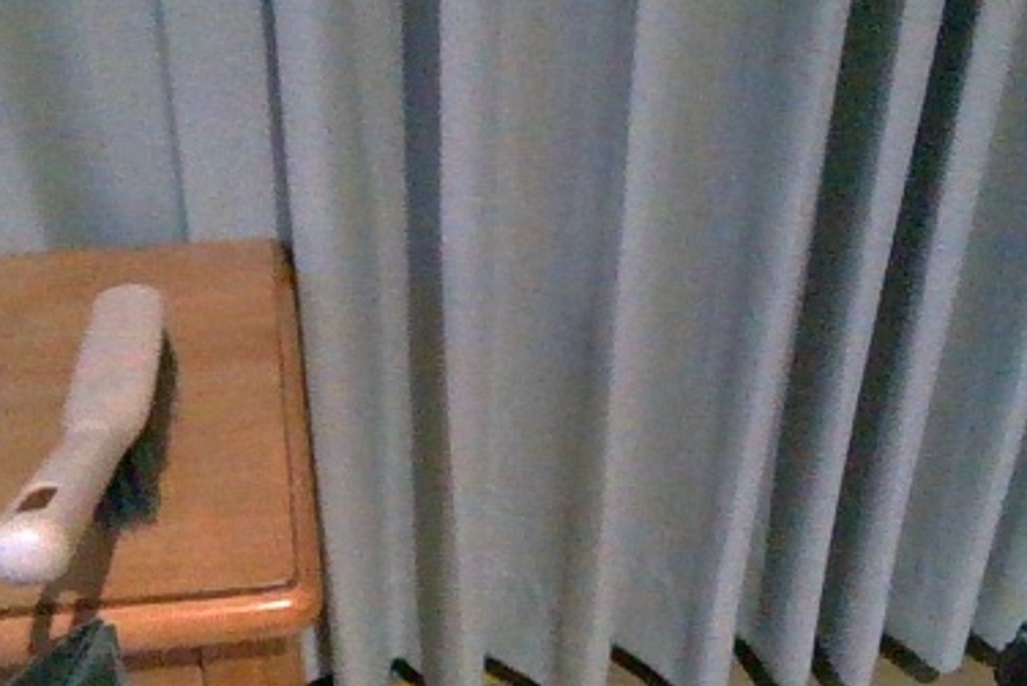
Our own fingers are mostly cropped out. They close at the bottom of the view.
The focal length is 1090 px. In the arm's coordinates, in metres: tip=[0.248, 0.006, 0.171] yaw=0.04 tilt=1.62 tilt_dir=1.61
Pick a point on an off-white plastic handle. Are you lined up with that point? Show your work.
Off-white plastic handle: at (86, 438)
Spot straight below the gripper: below the picture
Error right in the picture ≈ -0.166 m
Error up in the picture ≈ 0.307 m
Picture right, in the arm's axes = (cos(yaw), sin(yaw)) = (cos(0.04), sin(0.04)) = (0.999, 0.040)
Picture up, in the arm's axes = (-sin(yaw), cos(yaw)) = (-0.040, 0.999)
Move = error right × picture right + error up × picture up = -0.166 × (0.999, 0.040) + 0.307 × (-0.040, 0.999) = (-0.178, 0.300) m
Target = tip + move = (0.248, 0.006) + (-0.178, 0.300) = (0.070, 0.306) m
Distance to move = √((-0.178)² + 0.300²) = 0.349 m
Lined up (within 0.02 m)? 0.349 ≥ 0.02, so no
